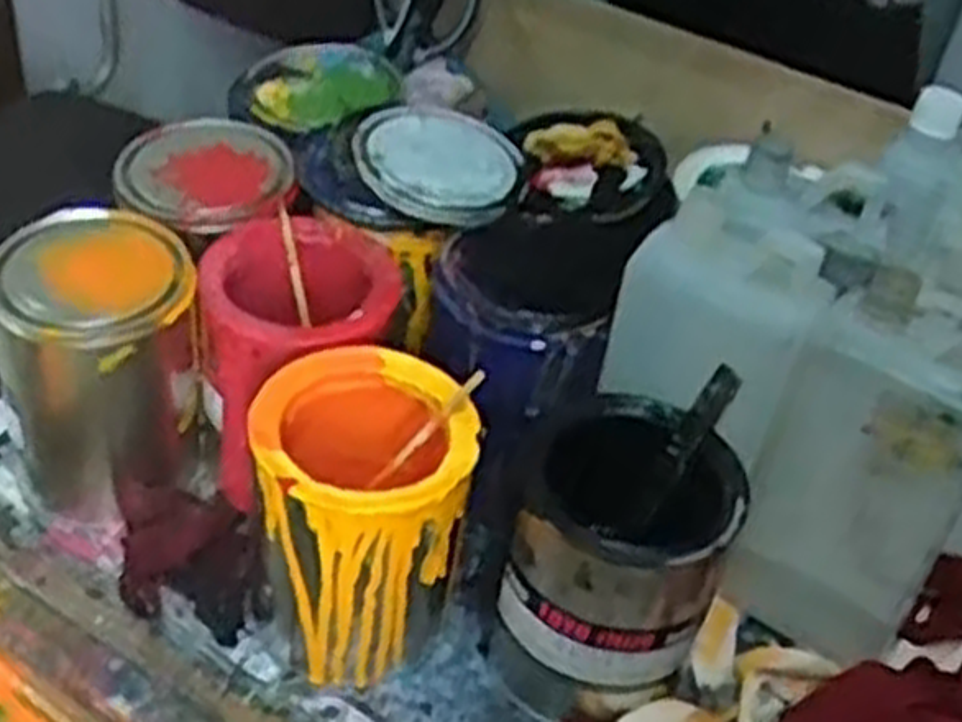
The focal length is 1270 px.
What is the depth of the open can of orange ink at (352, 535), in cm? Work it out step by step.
Endpoints: (363, 345), (363, 689)
True span ≈ 18.0 cm
Apparent span = 689 − 345 = 344 px
Distance = focal length × true span / apparent span = 1270 × 18.0 / 344 = 66.5 cm
